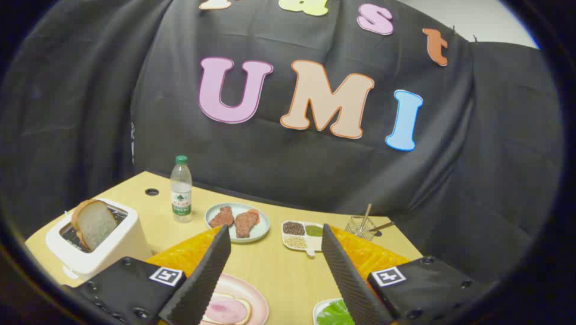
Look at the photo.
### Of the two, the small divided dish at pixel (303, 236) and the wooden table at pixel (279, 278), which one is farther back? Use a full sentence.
Between the small divided dish at pixel (303, 236) and the wooden table at pixel (279, 278), the one lying at greater depth is the small divided dish.

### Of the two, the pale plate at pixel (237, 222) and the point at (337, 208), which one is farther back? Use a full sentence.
Between the pale plate at pixel (237, 222) and the point at (337, 208), the one lying at greater depth is the point at (337, 208).

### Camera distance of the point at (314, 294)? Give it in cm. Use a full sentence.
From the viewpoint of this photo, the point at (314, 294) is 35.3 cm away.

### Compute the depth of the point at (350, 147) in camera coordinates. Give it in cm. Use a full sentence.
In this image, the depth of the point at (350, 147) is roughly 82.4 cm.

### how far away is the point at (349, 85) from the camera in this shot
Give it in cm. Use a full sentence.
The point at (349, 85) lies at roughly 74.6 cm from the camera.

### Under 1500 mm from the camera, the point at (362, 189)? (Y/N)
Y

